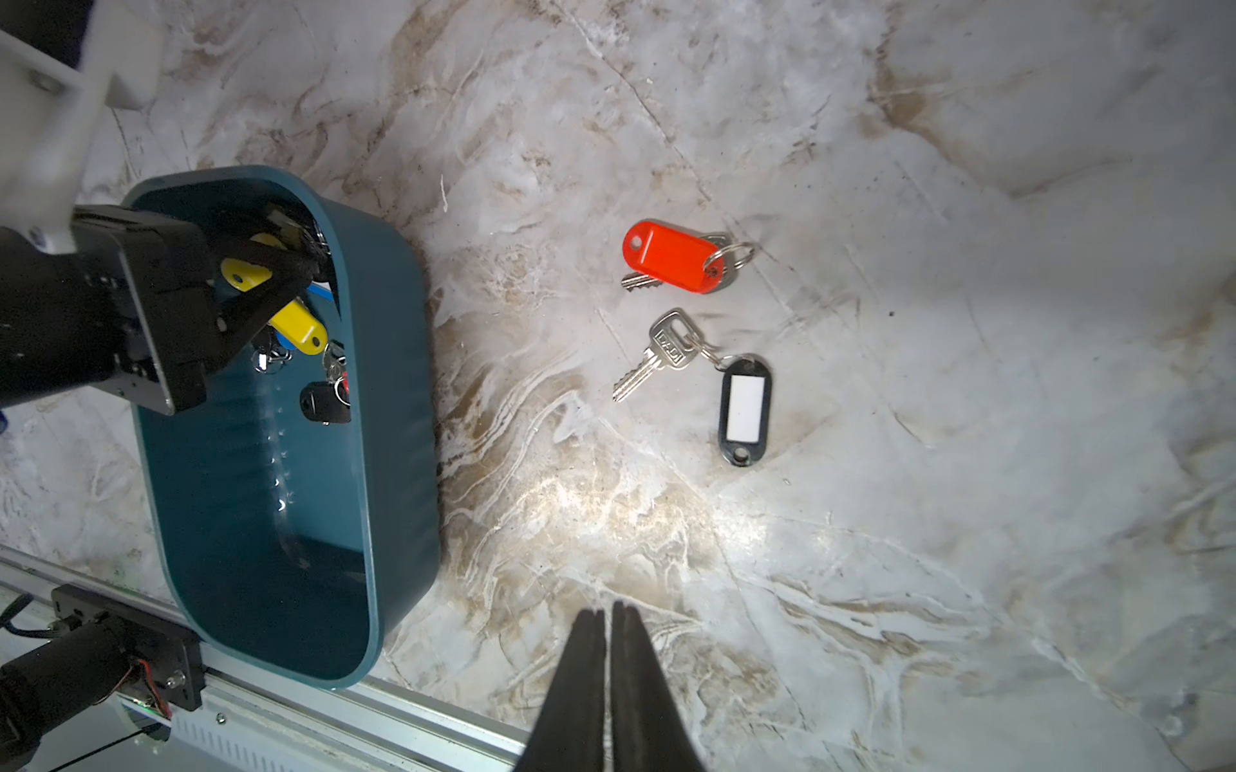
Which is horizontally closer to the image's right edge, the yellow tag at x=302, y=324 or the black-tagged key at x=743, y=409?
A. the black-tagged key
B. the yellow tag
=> A
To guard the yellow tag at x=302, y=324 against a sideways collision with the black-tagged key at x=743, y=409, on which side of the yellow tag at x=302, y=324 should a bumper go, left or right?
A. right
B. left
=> A
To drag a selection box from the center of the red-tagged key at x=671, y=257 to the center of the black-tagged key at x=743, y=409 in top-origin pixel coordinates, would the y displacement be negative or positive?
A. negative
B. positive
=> B
